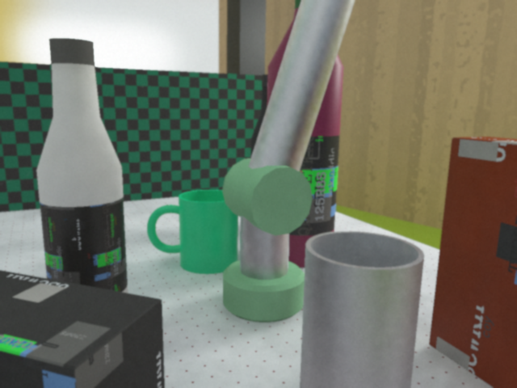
From the lens, the mug at <200, 232> is about 0.465 metres away.
The depth of the bottle at <81, 178> is 0.296 metres.
Pixel <493, 187> lies at roughly 0.278 metres from the camera.
The camera is separated from pixel <445, 215> by 0.316 metres.
Measured from the camera, the closer of pixel <359, 189> and pixel <479, 22> is pixel <479, 22>.
The depth of pixel <41, 212> is 0.310 metres.
Measured point to point, the bottle at <81, 178> and pixel <445, 215> are 0.268 metres apart.
